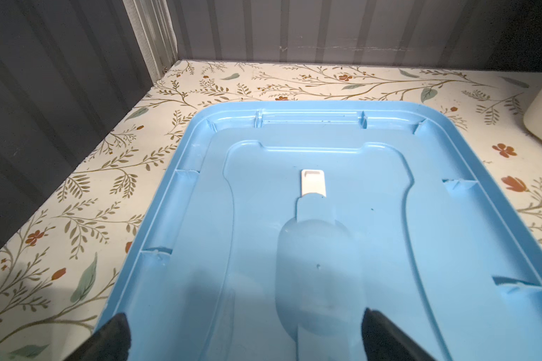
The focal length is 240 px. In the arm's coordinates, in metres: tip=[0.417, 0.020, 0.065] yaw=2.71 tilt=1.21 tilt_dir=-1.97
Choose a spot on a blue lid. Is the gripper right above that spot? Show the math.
Blue lid: at (256, 271)
Where the gripper would land: (251, 353)
Error right in the picture ≈ 0.004 m
Error up in the picture ≈ 0.042 m
Picture right, in the arm's axes = (cos(yaw), sin(yaw)) = (cos(2.71), sin(2.71)) = (-0.908, 0.418)
Picture up, in the arm's axes = (-sin(yaw), cos(yaw)) = (-0.418, -0.908)
Move = error right × picture right + error up × picture up = 0.004 × (-0.908, 0.418) + 0.042 × (-0.418, -0.908) = (-0.021, -0.036) m
Goal = tip + move = (0.417, 0.020) + (-0.021, -0.036) = (0.396, -0.016) m
Length of the move = √((-0.021)² + (-0.036)²) = 0.042 m
Lined up (within 0.02 m)? 0.042 ≥ 0.02, so no
